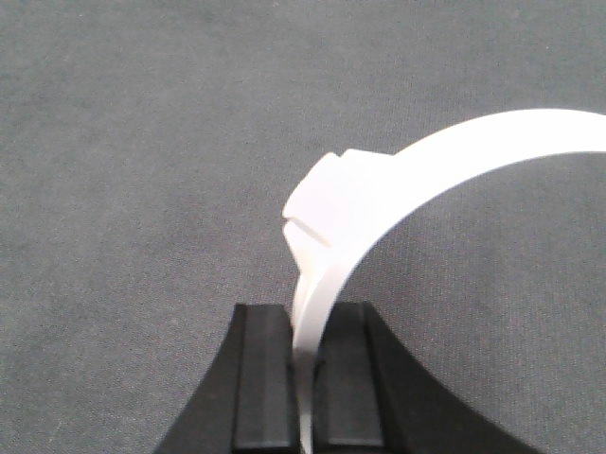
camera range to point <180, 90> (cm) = 47.9
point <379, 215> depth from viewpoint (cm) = 9.3
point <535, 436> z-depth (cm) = 28.1
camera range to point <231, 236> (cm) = 38.1
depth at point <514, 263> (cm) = 33.5
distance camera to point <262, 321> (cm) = 10.4
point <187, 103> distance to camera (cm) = 46.8
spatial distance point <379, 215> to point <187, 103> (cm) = 41.1
